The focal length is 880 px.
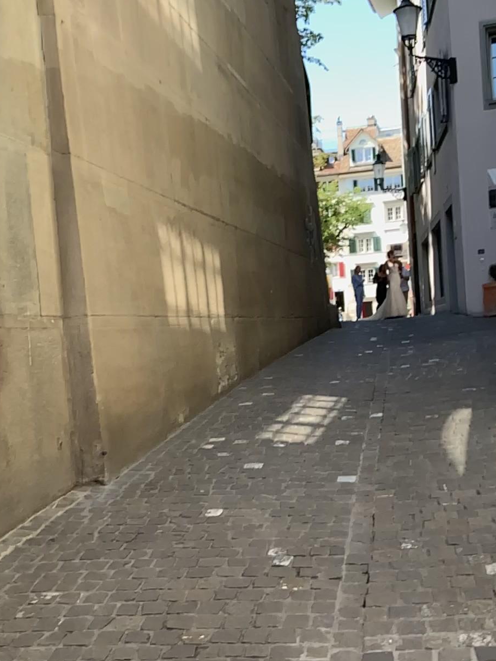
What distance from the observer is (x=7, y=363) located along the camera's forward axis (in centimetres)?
438

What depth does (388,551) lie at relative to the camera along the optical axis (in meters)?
3.62

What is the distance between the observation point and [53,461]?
4.77 meters

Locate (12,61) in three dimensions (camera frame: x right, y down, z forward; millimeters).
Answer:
(-1207, -1377, 4673)

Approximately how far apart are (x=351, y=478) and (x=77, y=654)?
215 cm

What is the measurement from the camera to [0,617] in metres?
3.27

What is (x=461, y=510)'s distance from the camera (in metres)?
4.01

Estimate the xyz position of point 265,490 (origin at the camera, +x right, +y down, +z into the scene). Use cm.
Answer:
(9, 85, 463)

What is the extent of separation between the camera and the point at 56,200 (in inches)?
197

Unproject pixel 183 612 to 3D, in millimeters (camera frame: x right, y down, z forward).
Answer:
(-236, 1040, 3189)

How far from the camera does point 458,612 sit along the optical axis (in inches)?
116

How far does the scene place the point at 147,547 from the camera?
389cm

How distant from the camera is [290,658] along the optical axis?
278 cm
